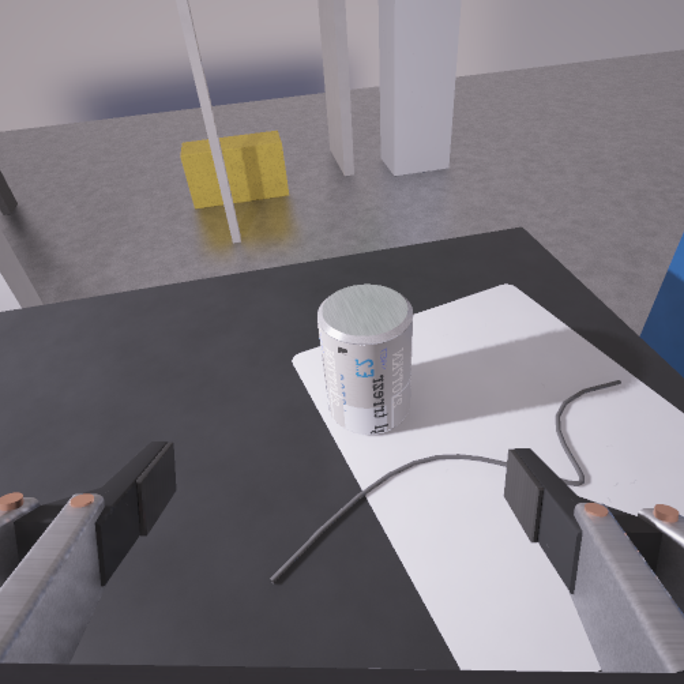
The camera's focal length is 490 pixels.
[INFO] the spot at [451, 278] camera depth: 59 centimetres
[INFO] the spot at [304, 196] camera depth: 269 centimetres
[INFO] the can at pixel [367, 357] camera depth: 36 centimetres
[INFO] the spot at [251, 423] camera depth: 44 centimetres
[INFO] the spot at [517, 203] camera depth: 246 centimetres
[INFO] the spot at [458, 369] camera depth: 47 centimetres
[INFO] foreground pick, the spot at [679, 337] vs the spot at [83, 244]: The spot at [679, 337]
